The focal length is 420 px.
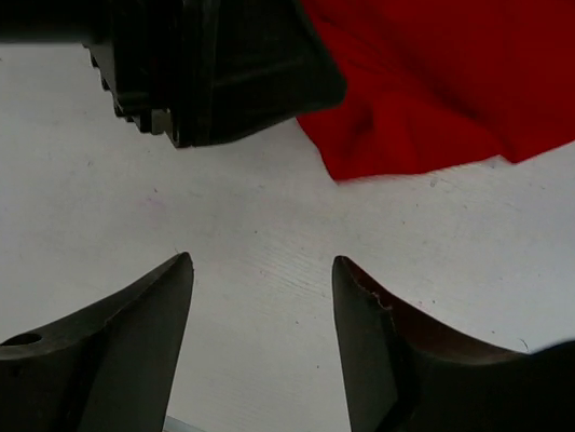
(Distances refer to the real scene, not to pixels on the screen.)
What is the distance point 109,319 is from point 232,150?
11.19 inches

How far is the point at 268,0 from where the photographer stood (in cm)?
13.7

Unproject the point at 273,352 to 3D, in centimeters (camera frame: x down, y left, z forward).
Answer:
(12.1, 1.3, 37.5)

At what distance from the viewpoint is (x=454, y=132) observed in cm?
32.7

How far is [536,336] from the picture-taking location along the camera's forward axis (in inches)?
13.55

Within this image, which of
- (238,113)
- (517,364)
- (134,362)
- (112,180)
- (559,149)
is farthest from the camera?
(112,180)

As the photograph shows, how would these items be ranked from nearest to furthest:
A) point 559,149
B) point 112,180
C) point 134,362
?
1. point 134,362
2. point 559,149
3. point 112,180

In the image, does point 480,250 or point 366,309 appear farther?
point 480,250

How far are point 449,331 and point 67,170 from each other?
384 millimetres

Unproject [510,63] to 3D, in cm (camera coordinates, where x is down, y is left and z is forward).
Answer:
(-11.4, -16.6, 31.6)

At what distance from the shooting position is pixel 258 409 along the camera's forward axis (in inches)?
15.06

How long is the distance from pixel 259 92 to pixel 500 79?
24.0 cm

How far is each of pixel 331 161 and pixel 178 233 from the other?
0.149 m

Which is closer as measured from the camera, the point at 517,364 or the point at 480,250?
the point at 517,364

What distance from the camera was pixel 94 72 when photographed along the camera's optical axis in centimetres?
36.8

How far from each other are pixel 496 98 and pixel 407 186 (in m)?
0.091

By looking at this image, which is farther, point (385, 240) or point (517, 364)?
point (385, 240)

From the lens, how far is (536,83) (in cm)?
31.4

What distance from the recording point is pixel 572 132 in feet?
1.052

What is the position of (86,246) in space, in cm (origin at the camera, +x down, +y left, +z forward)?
(2.9, 18.7, 38.7)

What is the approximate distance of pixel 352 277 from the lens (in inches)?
4.72

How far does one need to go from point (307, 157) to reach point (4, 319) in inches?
13.25

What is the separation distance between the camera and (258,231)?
0.364m
